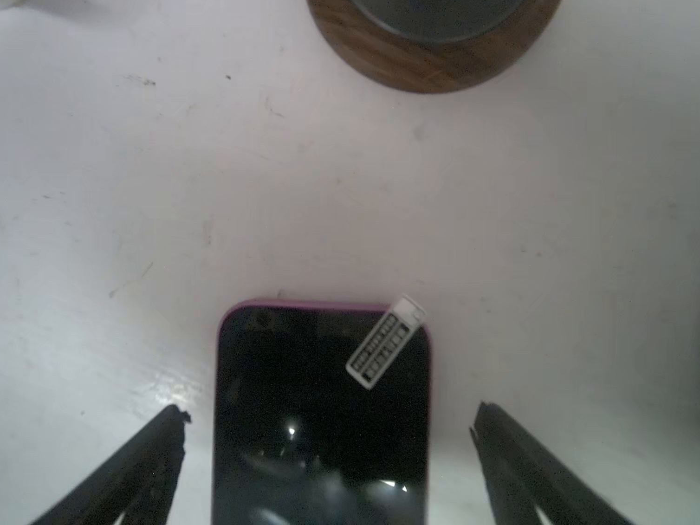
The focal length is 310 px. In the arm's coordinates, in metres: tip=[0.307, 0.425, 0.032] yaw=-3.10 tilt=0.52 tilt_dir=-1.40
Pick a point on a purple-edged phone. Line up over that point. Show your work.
Purple-edged phone: pixel (320, 444)
Where the gripper would land: (332, 403)
Offset right in the picture ≈ -0.005 m
Offset up in the picture ≈ -0.013 m
Picture right, in the arm's axes = (cos(yaw), sin(yaw)) = (cos(-3.10), sin(-3.10)) = (-0.999, -0.042)
Picture up, in the arm's axes = (-sin(yaw), cos(yaw)) = (0.042, -0.999)
Move = offset right × picture right + offset up × picture up = -0.005 × (-0.999, -0.042) + (-0.013) × (0.042, -0.999) = (0.004, 0.013) m
Goal = tip + move = (0.307, 0.425) + (0.004, 0.013) = (0.311, 0.438) m
Distance to move = √(0.004² + 0.013²) = 0.014 m
Already lined up (within 0.02 m)? 0.014 < 0.02, so yes
